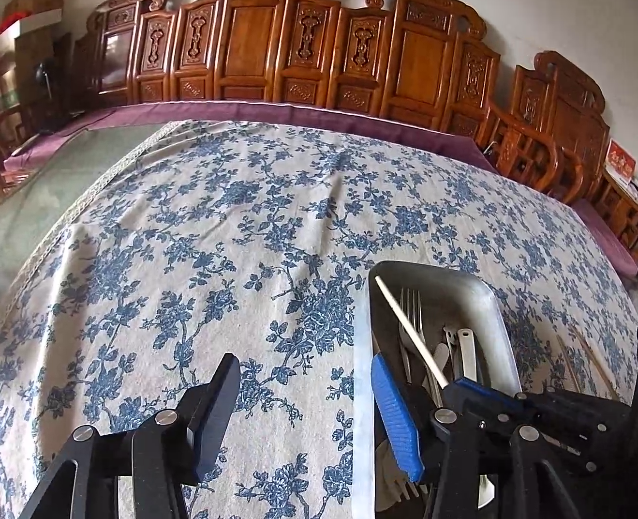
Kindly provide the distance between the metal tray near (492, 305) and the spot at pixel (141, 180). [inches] approximately 18.7 in
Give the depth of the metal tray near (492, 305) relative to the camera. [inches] approximately 9.0 in
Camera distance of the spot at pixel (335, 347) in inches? approximately 9.4 in
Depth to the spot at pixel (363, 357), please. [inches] approximately 7.5 in
